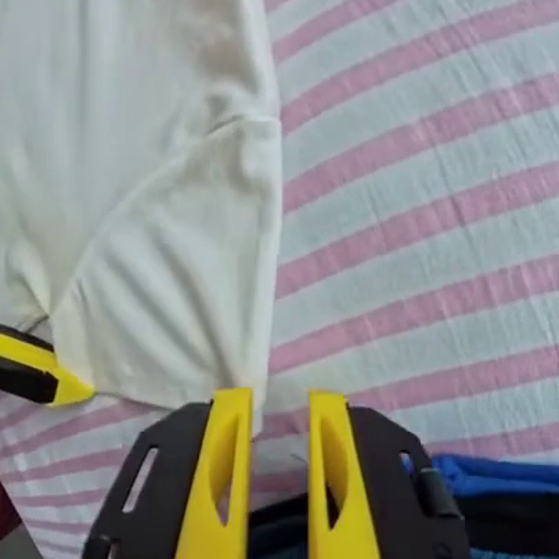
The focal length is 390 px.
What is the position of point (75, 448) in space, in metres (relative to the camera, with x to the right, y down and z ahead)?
(-0.206, 0.155, 0.324)

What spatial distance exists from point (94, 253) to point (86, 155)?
7.3 centimetres

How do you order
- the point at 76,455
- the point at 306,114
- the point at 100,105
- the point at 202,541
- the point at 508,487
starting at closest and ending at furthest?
the point at 202,541, the point at 508,487, the point at 306,114, the point at 100,105, the point at 76,455

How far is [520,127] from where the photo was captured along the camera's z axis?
0.15 metres

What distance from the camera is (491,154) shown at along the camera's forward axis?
154 mm

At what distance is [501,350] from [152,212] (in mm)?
204

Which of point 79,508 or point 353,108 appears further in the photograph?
point 79,508

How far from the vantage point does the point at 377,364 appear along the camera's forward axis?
18.6 centimetres

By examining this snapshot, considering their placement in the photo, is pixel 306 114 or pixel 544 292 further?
pixel 306 114

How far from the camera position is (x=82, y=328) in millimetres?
276

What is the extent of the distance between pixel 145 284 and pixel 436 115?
187 mm

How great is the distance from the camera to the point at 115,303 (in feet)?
0.84

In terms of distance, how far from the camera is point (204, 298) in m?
0.22

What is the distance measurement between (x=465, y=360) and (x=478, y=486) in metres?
0.06

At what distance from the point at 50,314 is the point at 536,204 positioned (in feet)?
1.09

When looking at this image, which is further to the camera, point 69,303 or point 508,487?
point 69,303

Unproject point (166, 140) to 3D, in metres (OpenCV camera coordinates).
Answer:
(-0.065, -0.085, 0.225)

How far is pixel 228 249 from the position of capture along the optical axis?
211 millimetres

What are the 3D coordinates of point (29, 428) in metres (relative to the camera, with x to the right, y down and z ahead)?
(-0.297, 0.154, 0.374)

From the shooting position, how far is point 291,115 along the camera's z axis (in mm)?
197

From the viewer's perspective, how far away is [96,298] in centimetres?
26.7

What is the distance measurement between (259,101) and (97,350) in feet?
0.68

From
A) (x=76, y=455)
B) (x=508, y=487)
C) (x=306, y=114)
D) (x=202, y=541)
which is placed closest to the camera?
(x=202, y=541)
